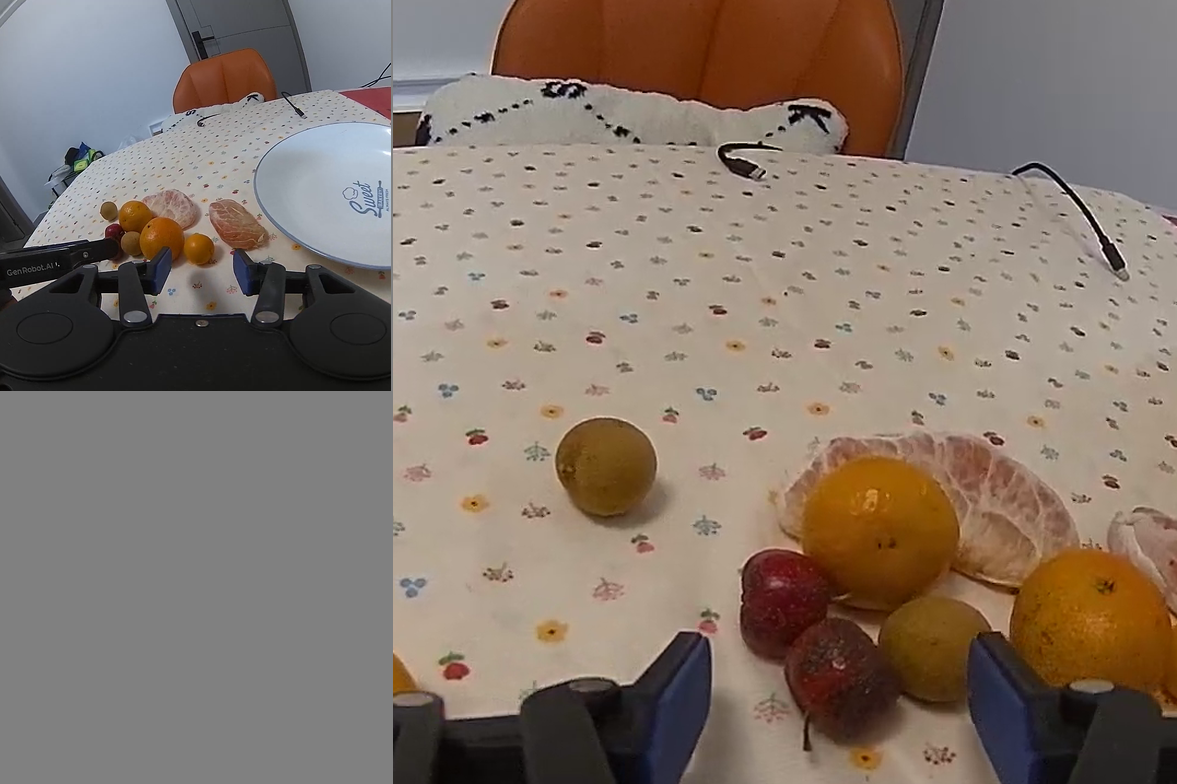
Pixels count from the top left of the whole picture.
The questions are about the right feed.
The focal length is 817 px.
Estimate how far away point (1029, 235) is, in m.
0.49
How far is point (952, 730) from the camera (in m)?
0.19
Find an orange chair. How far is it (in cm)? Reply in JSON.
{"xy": [700, 23], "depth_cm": 87.9}
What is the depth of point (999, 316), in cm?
38.4
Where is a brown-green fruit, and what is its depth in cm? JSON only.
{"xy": [935, 646], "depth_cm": 18.4}
